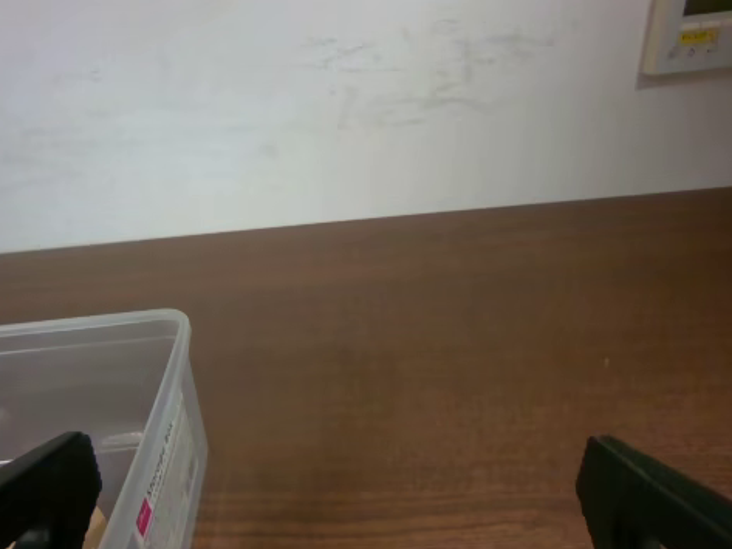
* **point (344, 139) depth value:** 58 centimetres
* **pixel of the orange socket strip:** no orange socket strip in view
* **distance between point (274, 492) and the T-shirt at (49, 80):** not in this picture
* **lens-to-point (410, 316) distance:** 44 centimetres
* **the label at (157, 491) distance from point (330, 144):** 46 centimetres
